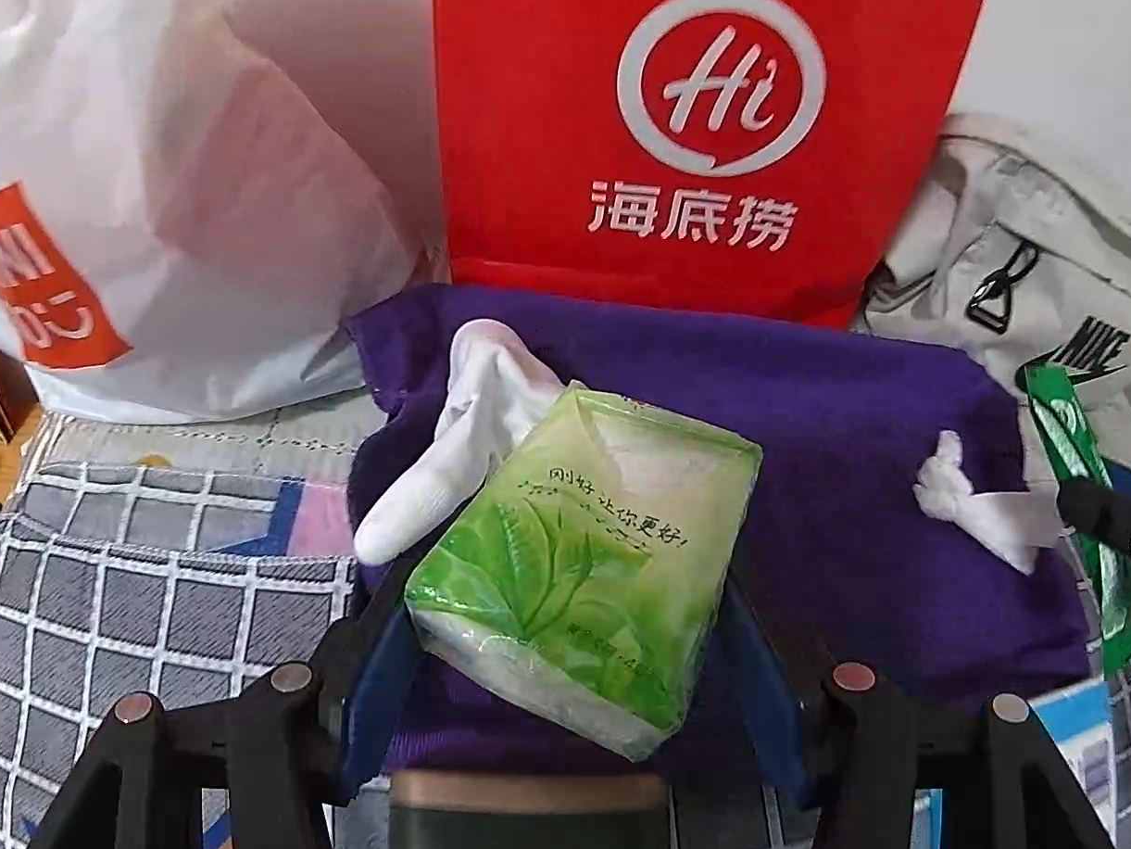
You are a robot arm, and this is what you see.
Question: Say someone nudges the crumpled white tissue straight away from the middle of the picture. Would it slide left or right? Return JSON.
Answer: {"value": "right"}

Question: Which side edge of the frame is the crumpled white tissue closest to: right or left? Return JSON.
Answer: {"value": "right"}

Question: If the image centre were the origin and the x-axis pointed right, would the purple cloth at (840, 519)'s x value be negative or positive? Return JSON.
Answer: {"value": "positive"}

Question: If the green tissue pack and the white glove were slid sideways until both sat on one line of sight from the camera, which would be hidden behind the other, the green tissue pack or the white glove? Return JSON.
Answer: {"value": "the white glove"}

